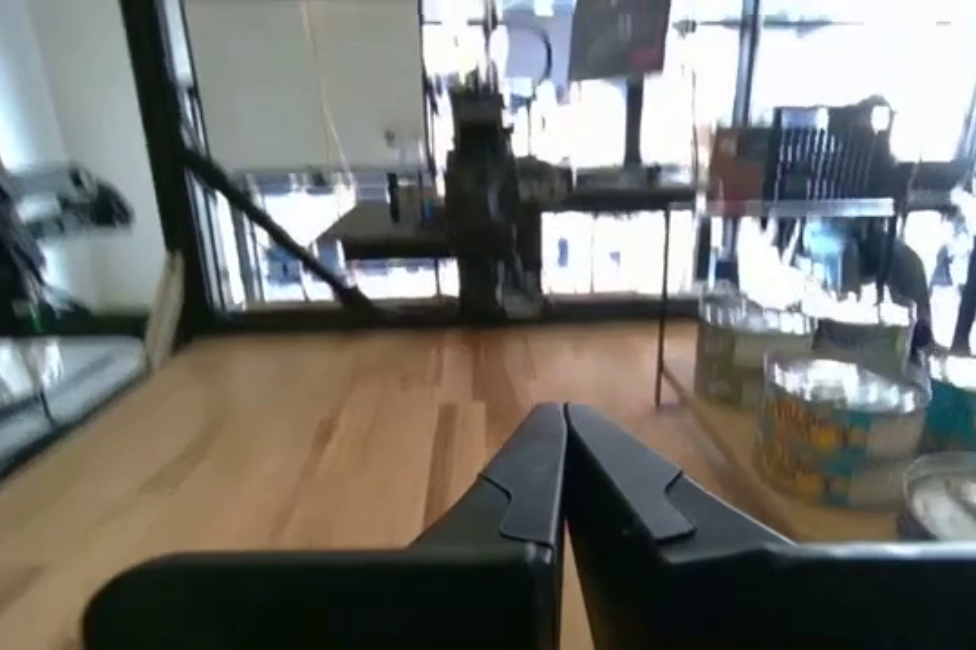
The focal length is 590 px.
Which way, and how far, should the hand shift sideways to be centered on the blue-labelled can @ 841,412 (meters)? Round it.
0.16 m right

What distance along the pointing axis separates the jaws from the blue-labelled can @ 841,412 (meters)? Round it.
about 0.17 m

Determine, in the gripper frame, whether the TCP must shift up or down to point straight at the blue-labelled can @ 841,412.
down

